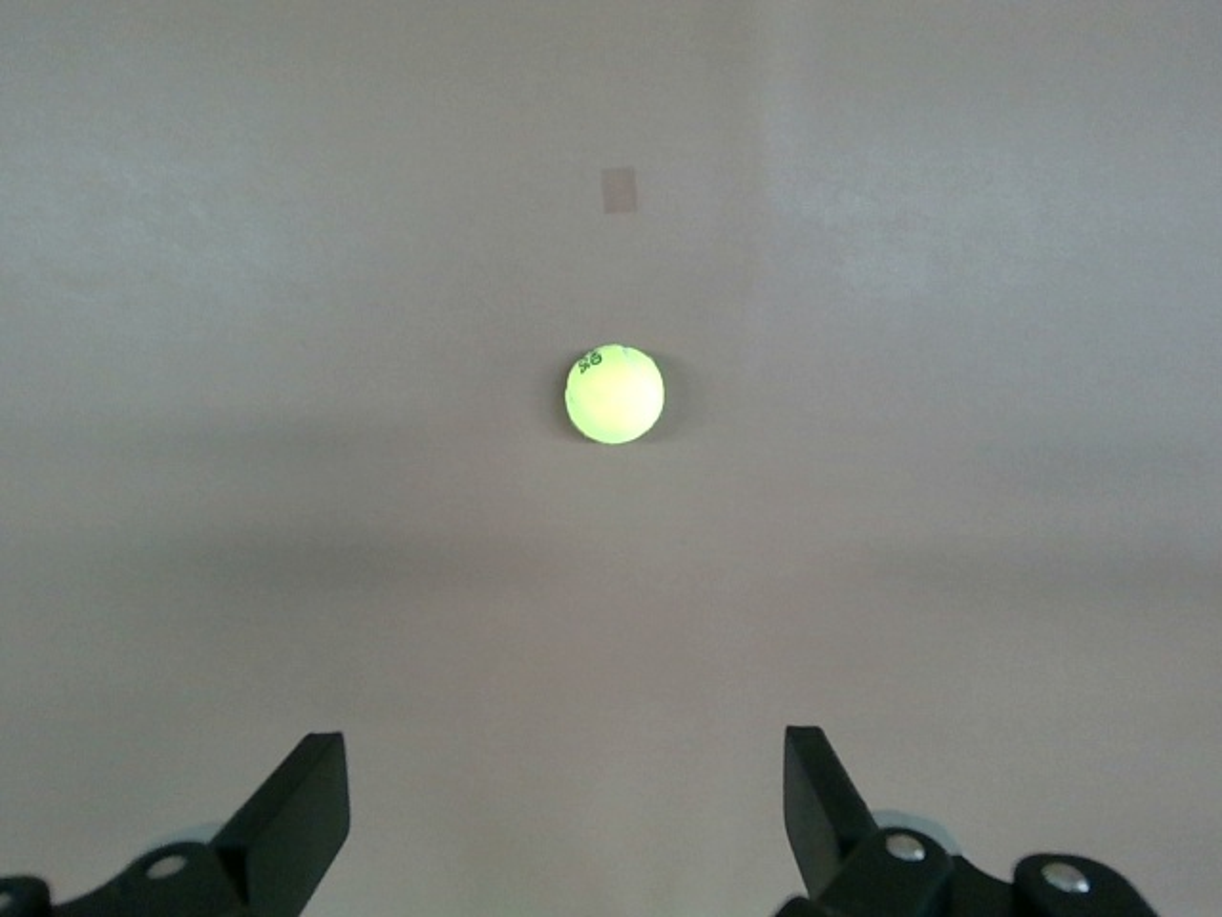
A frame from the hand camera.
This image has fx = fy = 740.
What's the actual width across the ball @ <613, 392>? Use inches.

About 2.6 in

